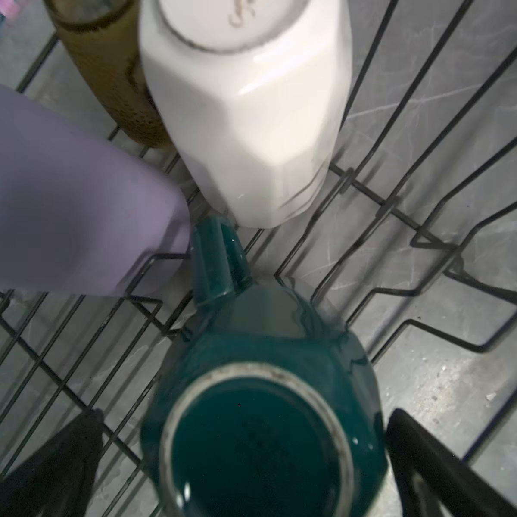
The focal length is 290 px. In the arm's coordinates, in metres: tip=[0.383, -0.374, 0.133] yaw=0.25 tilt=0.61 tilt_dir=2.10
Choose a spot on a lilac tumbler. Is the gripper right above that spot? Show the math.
Lilac tumbler: at (4, 179)
Spot straight below the gripper: (242, 428)
Offset right in the image ≈ -0.062 m
Offset up in the image ≈ 0.071 m
Image right, in the arm's axes = (cos(yaw), sin(yaw)) = (cos(0.25), sin(0.25)) = (0.969, 0.247)
Image up, in the arm's axes = (-sin(yaw), cos(yaw)) = (-0.247, 0.969)
Move = offset right × image right + offset up × image up = -0.062 × (0.969, 0.247) + 0.071 × (-0.247, 0.969) = (-0.078, 0.053) m
Target = tip + move = (0.383, -0.374) + (-0.078, 0.053) = (0.305, -0.321) m
Length of the move = √((-0.078)² + 0.053²) = 0.094 m
Lined up (within 0.02 m)? 0.094 ≥ 0.02, so no
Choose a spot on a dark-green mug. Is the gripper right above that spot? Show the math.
Dark-green mug: at (264, 358)
Spot straight below the gripper: (242, 428)
Offset right in the image ≈ 0.010 m
Offset up in the image ≈ 0.026 m
Image right, in the arm's axes = (cos(yaw), sin(yaw)) = (cos(0.25), sin(0.25)) = (0.969, 0.247)
Image up, in the arm's axes = (-sin(yaw), cos(yaw)) = (-0.247, 0.969)
Move = offset right × image right + offset up × image up = 0.010 × (0.969, 0.247) + 0.026 × (-0.247, 0.969) = (0.003, 0.028) m
Target = tip + move = (0.383, -0.374) + (0.003, 0.028) = (0.386, -0.346) m
Length of the move = √(0.003² + 0.028²) = 0.028 m
Lined up (within 0.02 m)? 0.028 ≥ 0.02, so no
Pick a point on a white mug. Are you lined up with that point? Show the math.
White mug: at (251, 112)
Spot straight below the gripper: (242, 428)
Offset right in the image ≈ 0.006 m
Offset up in the image ≈ 0.089 m
Image right, in the arm's axes = (cos(yaw), sin(yaw)) = (cos(0.25), sin(0.25)) = (0.969, 0.247)
Image up, in the arm's axes = (-sin(yaw), cos(yaw)) = (-0.247, 0.969)
Move = offset right × image right + offset up × image up = 0.006 × (0.969, 0.247) + 0.089 × (-0.247, 0.969) = (-0.016, 0.088) m
Target = tip + move = (0.383, -0.374) + (-0.016, 0.088) = (0.367, -0.286) m
Length of the move = √((-0.016)² + 0.088²) = 0.089 m
Lined up (within 0.02 m)? 0.089 ≥ 0.02, so no
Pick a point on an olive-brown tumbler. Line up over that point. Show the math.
Olive-brown tumbler: at (112, 76)
Spot straight below the gripper: (242, 428)
Offset right in the image ≈ -0.069 m
Offset up in the image ≈ 0.142 m
Image right, in the arm's axes = (cos(yaw), sin(yaw)) = (cos(0.25), sin(0.25)) = (0.969, 0.247)
Image up, in the arm's axes = (-sin(yaw), cos(yaw)) = (-0.247, 0.969)
Move = offset right × image right + offset up × image up = -0.069 × (0.969, 0.247) + 0.142 × (-0.247, 0.969) = (-0.102, 0.121) m
Target = tip + move = (0.383, -0.374) + (-0.102, 0.121) = (0.281, -0.253) m
Length of the move = √((-0.102)² + 0.121²) = 0.158 m
Already lined up (within 0.02 m)? 0.158 ≥ 0.02, so no
